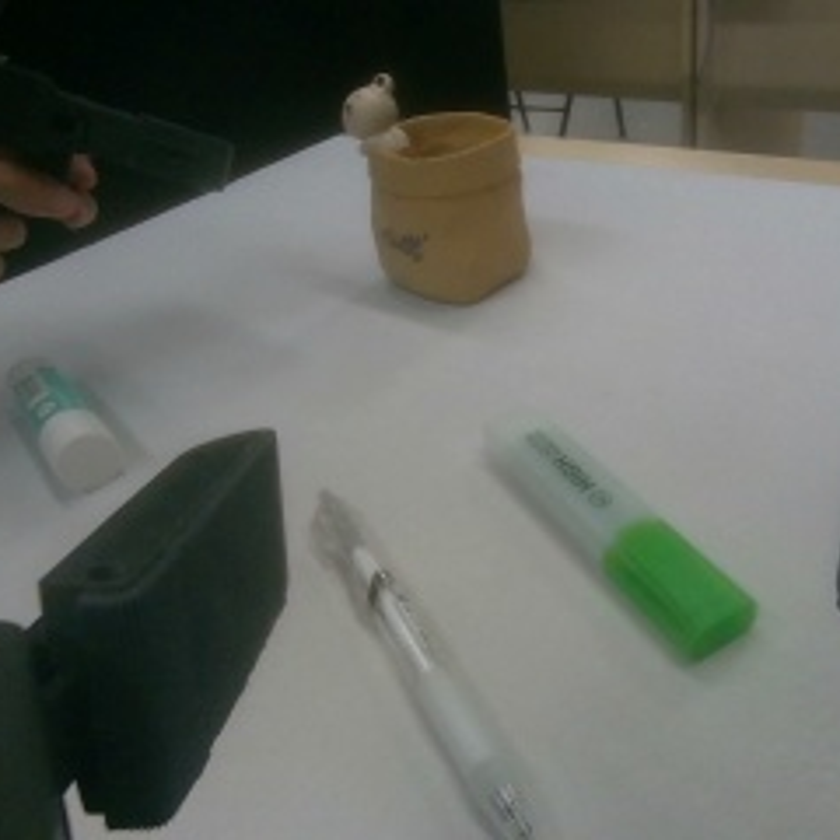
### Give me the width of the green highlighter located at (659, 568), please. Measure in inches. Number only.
0.9

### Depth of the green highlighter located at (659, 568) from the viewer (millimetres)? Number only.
213

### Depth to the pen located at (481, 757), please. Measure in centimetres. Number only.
18.7

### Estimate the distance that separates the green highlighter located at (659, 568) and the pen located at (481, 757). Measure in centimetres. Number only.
7.0

